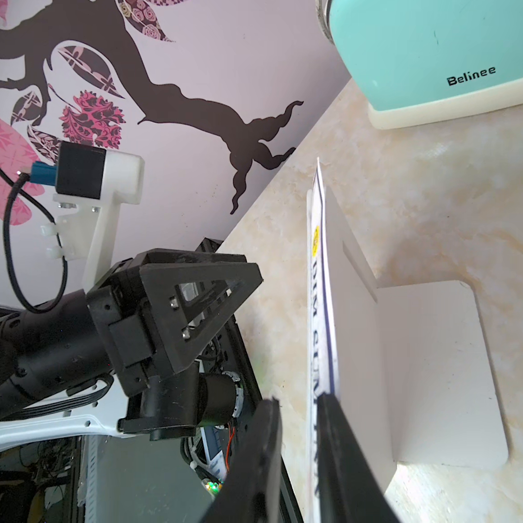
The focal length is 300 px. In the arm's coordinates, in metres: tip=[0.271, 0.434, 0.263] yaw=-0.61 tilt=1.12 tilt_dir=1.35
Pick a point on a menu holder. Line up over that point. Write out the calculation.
Menu holder: at (437, 370)
Spot straight below the gripper: (473, 426)
Offset right in the image ≈ -0.020 m
Offset up in the image ≈ 0.044 m
Image right, in the arm's axes = (cos(yaw), sin(yaw)) = (cos(-0.61), sin(-0.61)) = (0.820, -0.573)
Image up, in the arm's axes = (-sin(yaw), cos(yaw)) = (0.573, 0.820)
Move = offset right × image right + offset up × image up = -0.020 × (0.820, -0.573) + 0.044 × (0.573, 0.820) = (0.009, 0.048) m
New position = tip + move = (0.271, 0.434) + (0.009, 0.048) = (0.280, 0.482) m
Distance to move = √(0.009² + 0.048²) = 0.049 m
Lined up before moving (within 0.02 m)? 0.049 ≥ 0.02, so no
